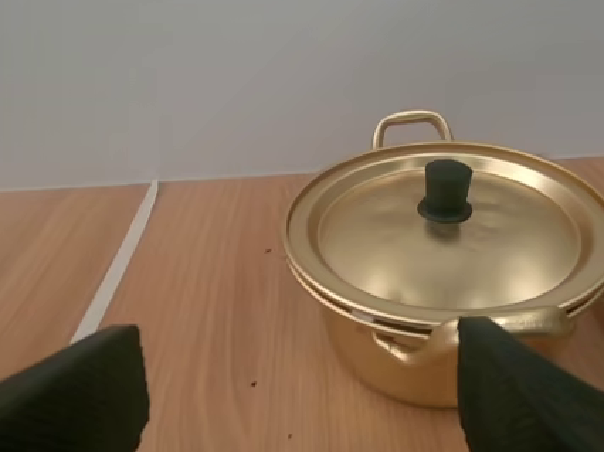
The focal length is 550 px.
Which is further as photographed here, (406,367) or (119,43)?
(119,43)

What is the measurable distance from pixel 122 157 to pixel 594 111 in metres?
0.412

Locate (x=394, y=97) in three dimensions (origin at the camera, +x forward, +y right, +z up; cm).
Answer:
(45.5, 7.8, 10.8)

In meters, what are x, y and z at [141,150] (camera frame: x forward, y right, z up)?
(0.491, -0.137, 0.065)

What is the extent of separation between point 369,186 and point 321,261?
0.078 metres

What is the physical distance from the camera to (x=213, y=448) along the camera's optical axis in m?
0.266

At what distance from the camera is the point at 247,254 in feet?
1.316

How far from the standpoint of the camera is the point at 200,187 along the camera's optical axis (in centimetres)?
49.4

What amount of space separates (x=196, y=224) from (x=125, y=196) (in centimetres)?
8.8

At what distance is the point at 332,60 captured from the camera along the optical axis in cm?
44.0

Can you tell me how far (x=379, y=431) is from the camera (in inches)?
10.34

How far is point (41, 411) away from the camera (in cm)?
8.8

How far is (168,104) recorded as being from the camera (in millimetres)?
466

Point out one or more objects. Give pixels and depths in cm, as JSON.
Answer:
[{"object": "black knob", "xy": [444, 187], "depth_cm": 26.2}, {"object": "pot", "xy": [390, 247], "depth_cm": 26.2}]

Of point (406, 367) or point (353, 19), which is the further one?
point (353, 19)

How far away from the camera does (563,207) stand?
0.283 metres

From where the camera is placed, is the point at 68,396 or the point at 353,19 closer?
the point at 68,396

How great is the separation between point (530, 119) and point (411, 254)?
10.77 inches
